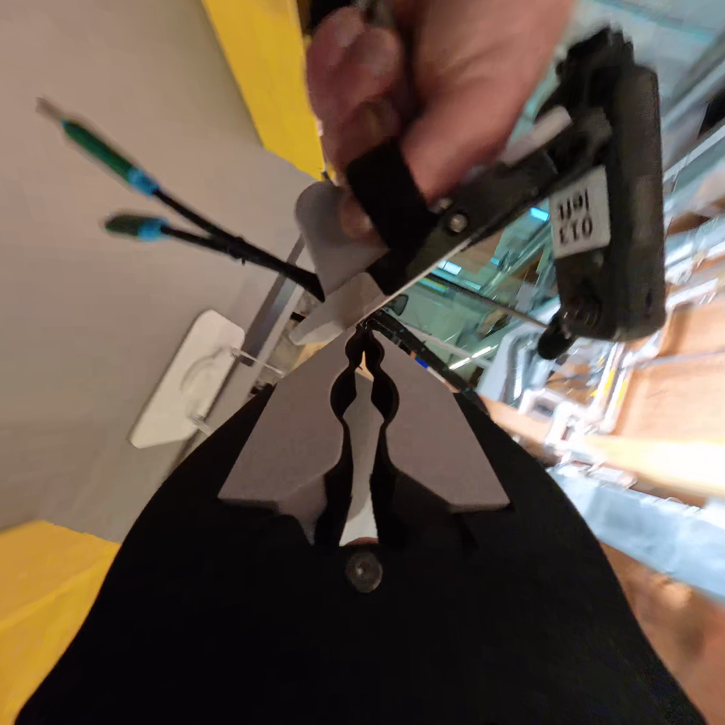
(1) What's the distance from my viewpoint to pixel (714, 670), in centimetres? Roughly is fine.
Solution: 155 centimetres.
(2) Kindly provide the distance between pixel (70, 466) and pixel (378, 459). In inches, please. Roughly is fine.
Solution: 17 inches.
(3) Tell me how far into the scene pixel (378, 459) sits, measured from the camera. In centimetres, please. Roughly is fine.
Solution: 8 centimetres.
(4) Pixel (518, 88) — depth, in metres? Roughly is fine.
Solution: 0.11 metres.
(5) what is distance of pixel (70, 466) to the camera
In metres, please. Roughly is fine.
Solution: 0.35 metres.
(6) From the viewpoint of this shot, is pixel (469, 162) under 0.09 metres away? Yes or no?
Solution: No.
